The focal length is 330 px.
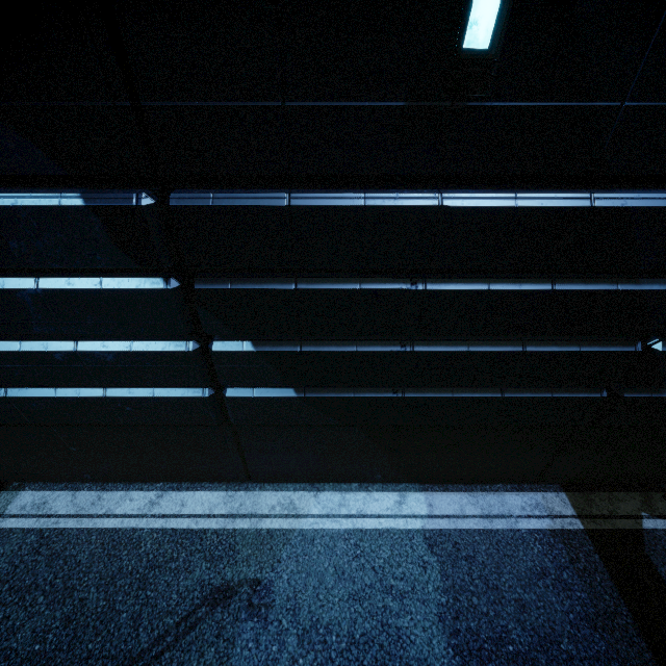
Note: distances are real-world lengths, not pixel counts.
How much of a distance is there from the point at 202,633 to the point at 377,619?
9.01 ft

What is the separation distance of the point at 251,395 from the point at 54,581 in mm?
4905

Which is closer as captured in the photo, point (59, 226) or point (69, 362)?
point (59, 226)

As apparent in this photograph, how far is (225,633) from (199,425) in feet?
10.5

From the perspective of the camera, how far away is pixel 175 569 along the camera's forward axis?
585cm

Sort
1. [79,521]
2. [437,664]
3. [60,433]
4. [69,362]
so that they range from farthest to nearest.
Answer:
[79,521] > [60,433] > [437,664] > [69,362]

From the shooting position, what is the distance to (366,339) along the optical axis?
177 inches

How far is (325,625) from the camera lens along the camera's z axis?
5262 mm

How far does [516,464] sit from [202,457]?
6.15m

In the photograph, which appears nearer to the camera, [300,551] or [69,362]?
[69,362]

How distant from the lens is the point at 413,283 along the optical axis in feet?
12.7

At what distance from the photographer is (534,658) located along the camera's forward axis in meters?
4.97

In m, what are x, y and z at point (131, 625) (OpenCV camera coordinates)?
(-3.18, 4.63, 5.26)

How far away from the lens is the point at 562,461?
6.50 meters

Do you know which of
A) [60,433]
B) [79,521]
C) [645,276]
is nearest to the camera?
[645,276]

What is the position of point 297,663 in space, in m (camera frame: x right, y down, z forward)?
(-0.53, 4.89, 4.93)

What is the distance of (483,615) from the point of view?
5.36m

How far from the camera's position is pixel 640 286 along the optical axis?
12.7 ft

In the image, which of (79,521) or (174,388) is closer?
(174,388)

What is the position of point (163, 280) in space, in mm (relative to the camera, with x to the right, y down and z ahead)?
(-1968, -612, 3875)

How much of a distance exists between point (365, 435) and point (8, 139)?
5.89 meters

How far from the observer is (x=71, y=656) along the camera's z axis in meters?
4.99

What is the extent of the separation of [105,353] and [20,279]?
4.03 ft
